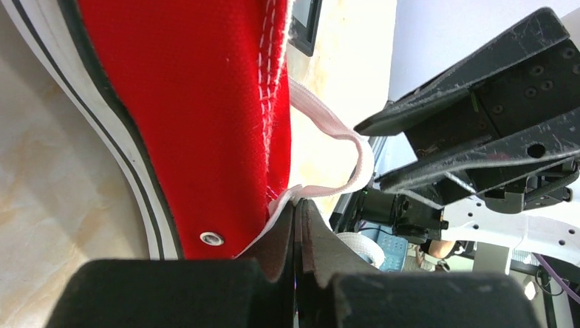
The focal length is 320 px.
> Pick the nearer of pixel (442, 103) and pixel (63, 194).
pixel (63, 194)
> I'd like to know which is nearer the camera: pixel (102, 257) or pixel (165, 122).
pixel (165, 122)
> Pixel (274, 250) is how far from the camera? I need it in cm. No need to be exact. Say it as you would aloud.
eight centimetres
